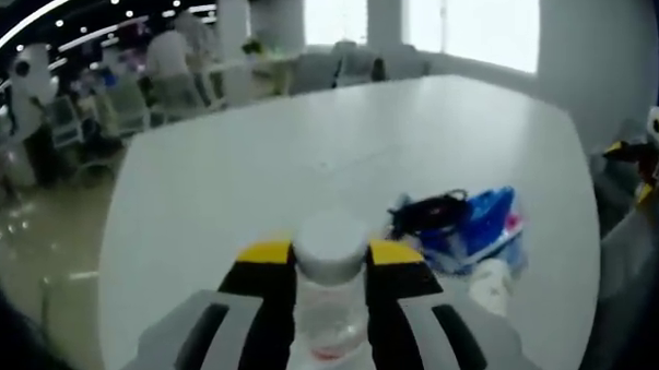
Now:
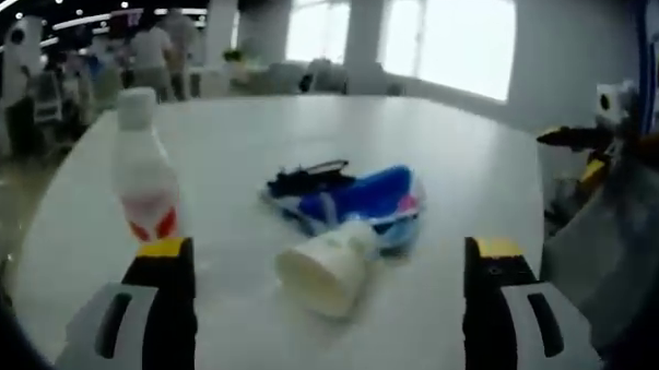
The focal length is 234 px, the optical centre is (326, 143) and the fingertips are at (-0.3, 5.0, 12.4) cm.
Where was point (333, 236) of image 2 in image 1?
[490, 283]
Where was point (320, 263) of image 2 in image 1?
[497, 315]
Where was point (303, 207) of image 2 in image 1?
[426, 244]
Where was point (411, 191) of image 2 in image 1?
[512, 208]
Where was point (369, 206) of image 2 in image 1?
[485, 232]
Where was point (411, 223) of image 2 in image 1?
[519, 239]
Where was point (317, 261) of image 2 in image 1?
[494, 314]
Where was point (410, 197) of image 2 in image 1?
[512, 214]
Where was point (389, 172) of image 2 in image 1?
[498, 197]
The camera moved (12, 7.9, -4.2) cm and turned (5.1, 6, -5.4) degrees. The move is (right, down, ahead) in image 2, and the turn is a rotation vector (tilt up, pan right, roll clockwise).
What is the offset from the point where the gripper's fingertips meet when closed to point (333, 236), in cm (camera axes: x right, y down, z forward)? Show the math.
Same point in image 1: (490, 283)
Lens distortion: too large to triangulate
Depth by eye ≈ 19.3 cm
Right of the camera ≈ 0.6 cm
Down from the camera ≈ 8.1 cm
Offset = (right, down, depth) - fingertips = (0.6, 8.1, 19.3) - (-0.3, 5.0, 12.4) = (0.9, 3.1, 6.9) cm
Between the fingers? no
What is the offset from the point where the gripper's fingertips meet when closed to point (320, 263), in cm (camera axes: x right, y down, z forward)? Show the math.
Same point in image 1: (497, 315)
Lens distortion: too large to triangulate
Depth by eye ≈ 15.2 cm
Right of the camera ≈ -0.4 cm
Down from the camera ≈ 8.6 cm
Offset = (right, down, depth) - fingertips = (-0.4, 8.6, 15.2) - (-0.3, 5.0, 12.4) = (-0.1, 3.6, 2.8) cm
Between the fingers? no
